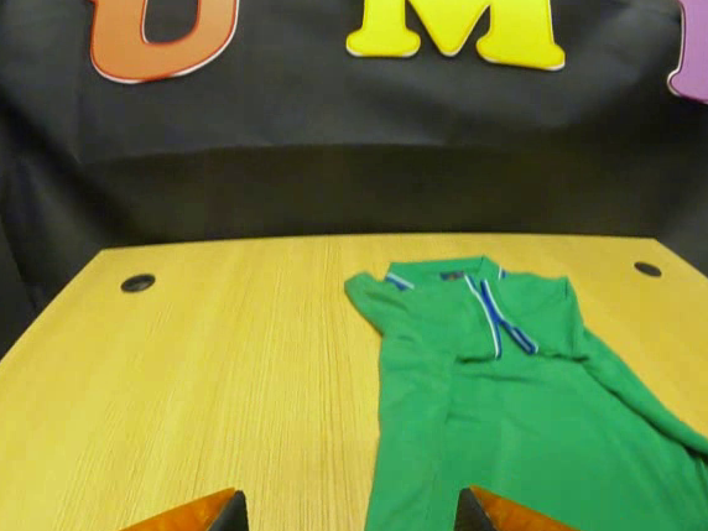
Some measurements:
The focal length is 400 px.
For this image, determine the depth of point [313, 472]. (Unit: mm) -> 224
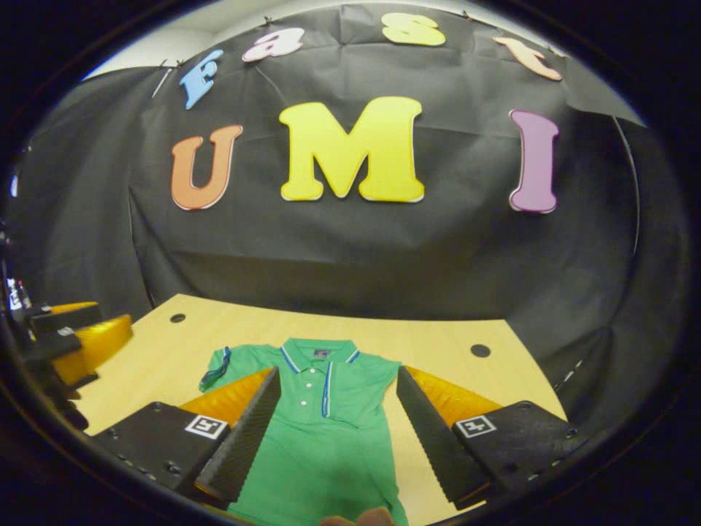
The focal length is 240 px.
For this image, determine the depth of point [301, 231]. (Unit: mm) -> 578
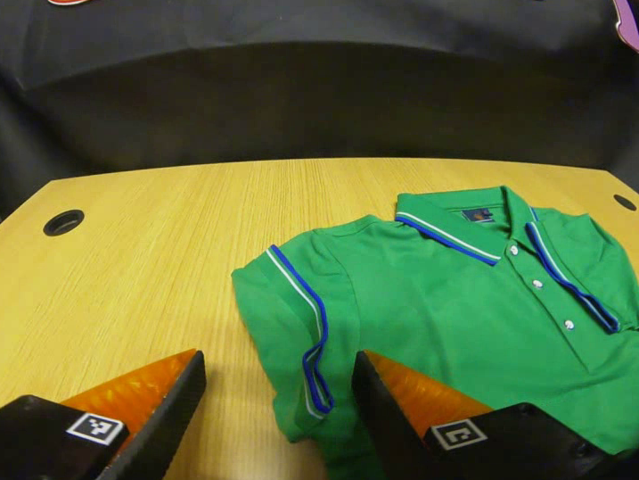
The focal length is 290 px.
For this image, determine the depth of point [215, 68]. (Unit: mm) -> 211
